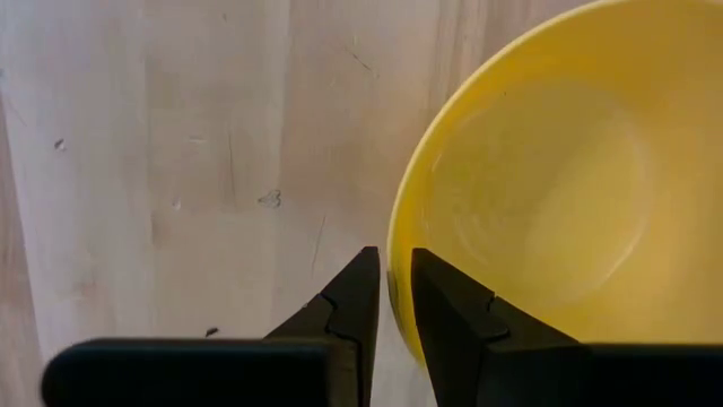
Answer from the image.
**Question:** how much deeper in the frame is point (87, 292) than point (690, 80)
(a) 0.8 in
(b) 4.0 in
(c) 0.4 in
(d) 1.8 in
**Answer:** a

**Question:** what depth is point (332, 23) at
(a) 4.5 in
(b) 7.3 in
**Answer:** a

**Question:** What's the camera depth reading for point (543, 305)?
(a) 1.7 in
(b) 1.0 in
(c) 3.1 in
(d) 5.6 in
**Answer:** d

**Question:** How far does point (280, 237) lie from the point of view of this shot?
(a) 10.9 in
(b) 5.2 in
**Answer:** b

